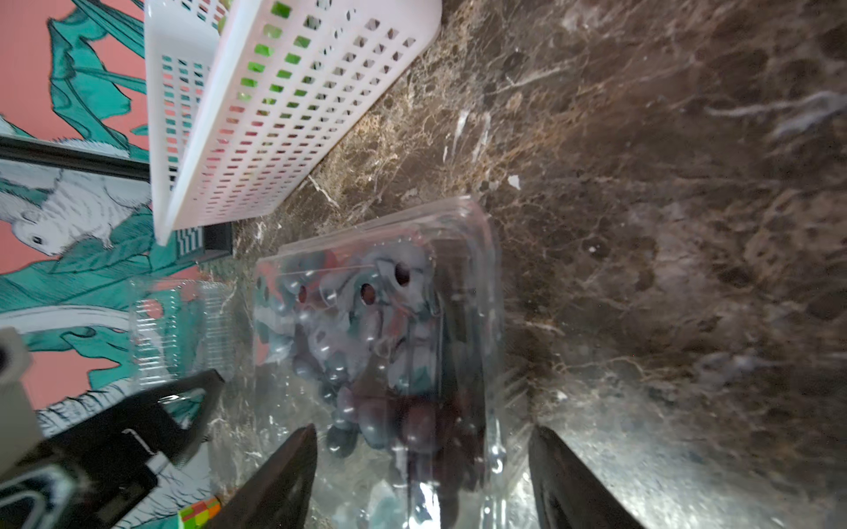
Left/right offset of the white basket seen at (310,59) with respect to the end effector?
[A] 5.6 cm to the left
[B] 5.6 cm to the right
[A] 5.6 cm to the left
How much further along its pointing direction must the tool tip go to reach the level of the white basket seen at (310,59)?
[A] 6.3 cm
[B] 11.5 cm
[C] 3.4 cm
[B] 11.5 cm
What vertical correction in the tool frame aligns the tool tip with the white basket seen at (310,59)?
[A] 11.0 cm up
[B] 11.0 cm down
[A] 11.0 cm up
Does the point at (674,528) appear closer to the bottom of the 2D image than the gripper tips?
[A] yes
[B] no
[A] yes
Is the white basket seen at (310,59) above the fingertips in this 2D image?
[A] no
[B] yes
[B] yes
